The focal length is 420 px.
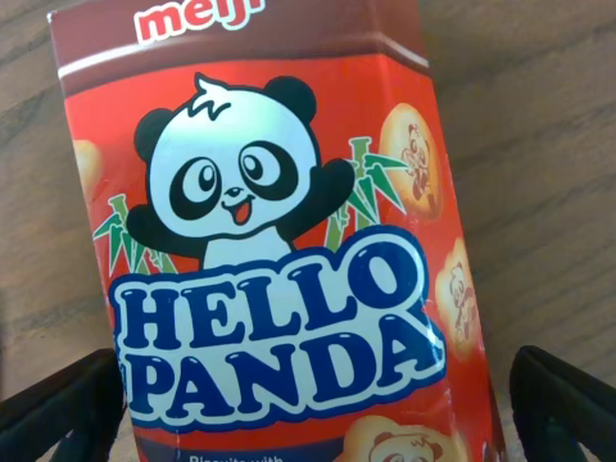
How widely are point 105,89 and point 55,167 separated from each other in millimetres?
59

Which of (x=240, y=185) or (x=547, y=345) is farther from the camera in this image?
(x=547, y=345)

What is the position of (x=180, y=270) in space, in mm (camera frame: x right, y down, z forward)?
(-23, 7, 74)

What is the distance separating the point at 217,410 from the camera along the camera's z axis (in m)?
0.072

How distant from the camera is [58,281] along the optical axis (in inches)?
4.79

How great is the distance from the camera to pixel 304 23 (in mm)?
71

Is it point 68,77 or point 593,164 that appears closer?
point 68,77

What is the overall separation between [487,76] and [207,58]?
7.5 cm

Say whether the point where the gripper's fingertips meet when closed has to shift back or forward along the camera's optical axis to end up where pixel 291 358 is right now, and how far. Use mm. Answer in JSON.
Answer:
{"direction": "back", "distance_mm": 24}

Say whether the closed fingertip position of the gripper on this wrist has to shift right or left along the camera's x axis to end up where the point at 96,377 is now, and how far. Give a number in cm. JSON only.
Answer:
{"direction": "left", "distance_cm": 4.4}

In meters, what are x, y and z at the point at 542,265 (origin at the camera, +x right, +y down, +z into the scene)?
(0.061, 0.009, 0.107)

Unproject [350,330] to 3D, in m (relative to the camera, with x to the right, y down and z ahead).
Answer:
(0.007, 0.017, 0.070)

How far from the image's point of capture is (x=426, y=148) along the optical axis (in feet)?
0.243

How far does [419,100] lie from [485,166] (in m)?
0.044

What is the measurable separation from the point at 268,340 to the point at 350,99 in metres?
0.043

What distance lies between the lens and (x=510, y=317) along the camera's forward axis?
108 mm

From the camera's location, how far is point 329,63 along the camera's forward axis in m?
0.071

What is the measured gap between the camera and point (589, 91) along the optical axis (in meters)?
0.106

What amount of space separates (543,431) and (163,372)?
73 millimetres

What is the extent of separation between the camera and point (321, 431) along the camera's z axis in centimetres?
7.0

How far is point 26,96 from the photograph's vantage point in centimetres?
12.3

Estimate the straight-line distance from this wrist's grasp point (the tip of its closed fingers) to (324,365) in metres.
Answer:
0.027

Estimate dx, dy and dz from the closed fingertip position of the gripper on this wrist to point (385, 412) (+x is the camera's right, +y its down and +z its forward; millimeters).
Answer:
(13, -4, -26)

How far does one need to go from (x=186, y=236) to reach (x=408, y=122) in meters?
0.044
